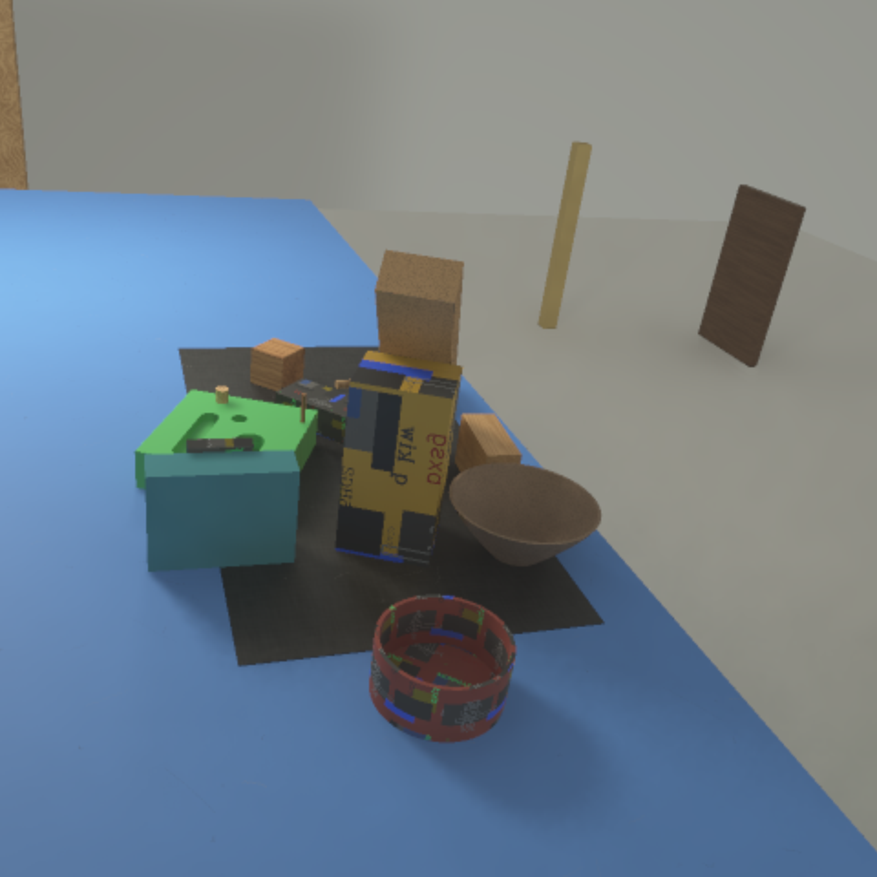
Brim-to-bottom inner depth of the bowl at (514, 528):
4.2 centimeters
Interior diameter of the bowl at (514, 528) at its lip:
10.8 centimeters
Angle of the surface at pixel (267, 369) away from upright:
0°
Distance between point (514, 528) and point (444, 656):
16.4 centimeters
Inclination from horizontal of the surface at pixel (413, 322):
53°
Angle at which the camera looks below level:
27°
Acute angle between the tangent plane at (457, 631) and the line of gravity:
0°
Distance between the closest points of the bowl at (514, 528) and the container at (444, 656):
7.2 centimeters
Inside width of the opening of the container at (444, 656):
7.8 centimeters
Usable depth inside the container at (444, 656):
3.6 centimeters
